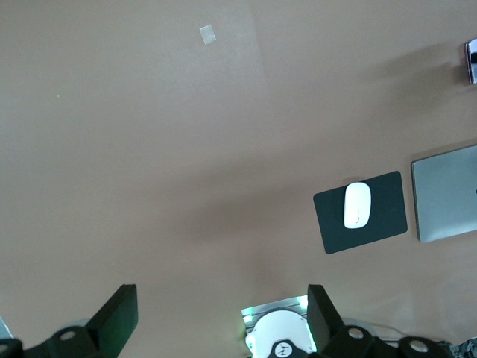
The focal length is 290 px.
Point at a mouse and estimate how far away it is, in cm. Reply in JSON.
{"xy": [357, 205], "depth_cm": 65.7}
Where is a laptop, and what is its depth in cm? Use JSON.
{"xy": [448, 194], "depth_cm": 67.1}
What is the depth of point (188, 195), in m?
0.651
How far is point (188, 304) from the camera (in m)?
0.737
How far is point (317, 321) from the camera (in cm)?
13.0
